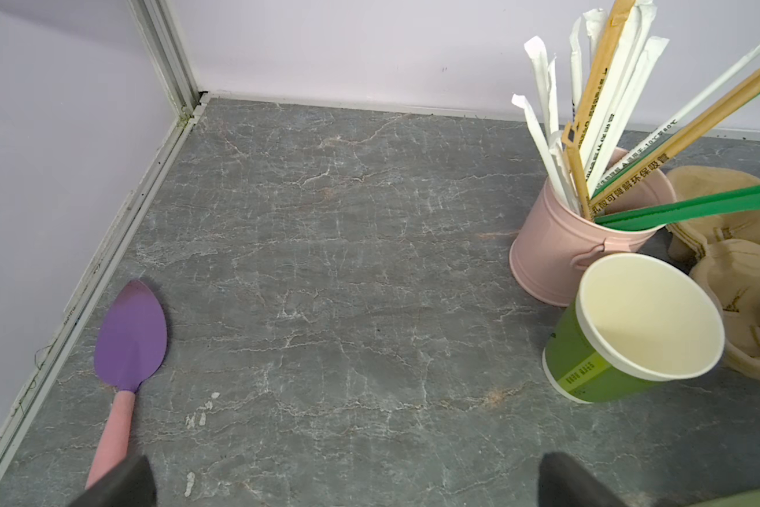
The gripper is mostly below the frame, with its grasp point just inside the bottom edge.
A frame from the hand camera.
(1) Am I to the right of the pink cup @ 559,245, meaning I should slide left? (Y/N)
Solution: N
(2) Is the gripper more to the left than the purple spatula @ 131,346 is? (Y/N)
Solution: N
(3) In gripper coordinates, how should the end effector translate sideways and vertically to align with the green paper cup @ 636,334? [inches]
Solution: 9.9 inches right, then 4.3 inches down
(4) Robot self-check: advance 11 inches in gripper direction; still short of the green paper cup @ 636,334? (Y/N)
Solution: N
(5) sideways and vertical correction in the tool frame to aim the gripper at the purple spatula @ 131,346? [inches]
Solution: 7.9 inches left, then 6.3 inches down
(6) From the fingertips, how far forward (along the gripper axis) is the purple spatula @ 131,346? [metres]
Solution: about 0.253 metres
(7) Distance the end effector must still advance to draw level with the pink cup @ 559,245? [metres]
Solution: about 0.244 metres
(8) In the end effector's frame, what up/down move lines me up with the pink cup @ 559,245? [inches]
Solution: 2.1 inches down
